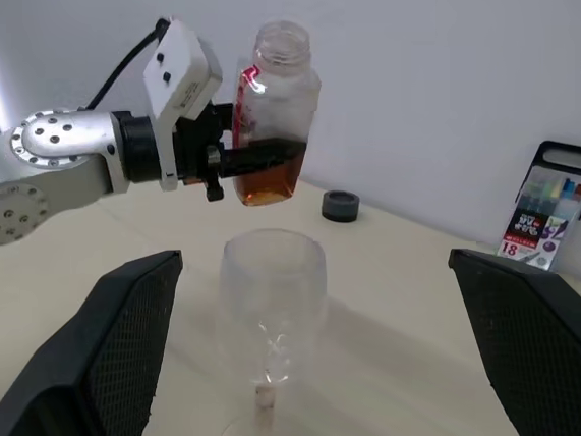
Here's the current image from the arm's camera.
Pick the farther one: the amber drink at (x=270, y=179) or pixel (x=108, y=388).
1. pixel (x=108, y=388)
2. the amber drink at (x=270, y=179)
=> 2.
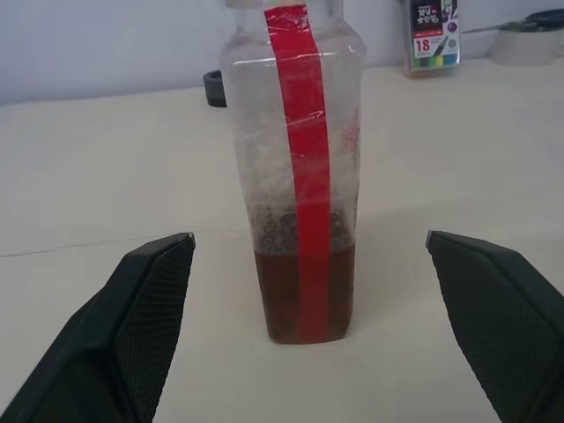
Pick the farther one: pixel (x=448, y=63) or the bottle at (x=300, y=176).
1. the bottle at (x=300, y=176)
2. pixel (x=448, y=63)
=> 2.
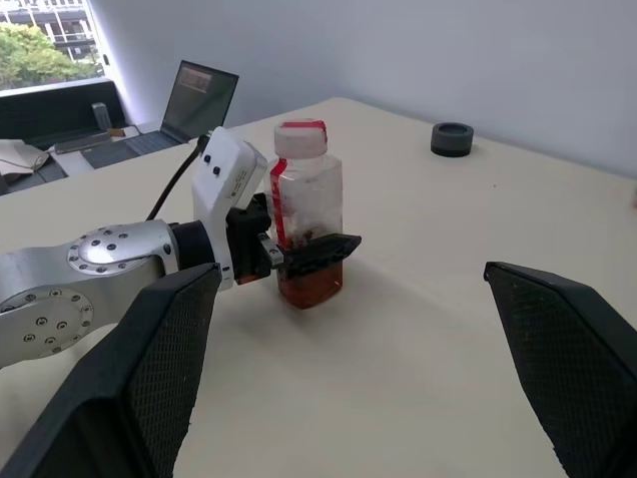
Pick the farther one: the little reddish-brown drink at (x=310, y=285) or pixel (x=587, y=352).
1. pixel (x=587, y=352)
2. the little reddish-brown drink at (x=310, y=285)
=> 2.
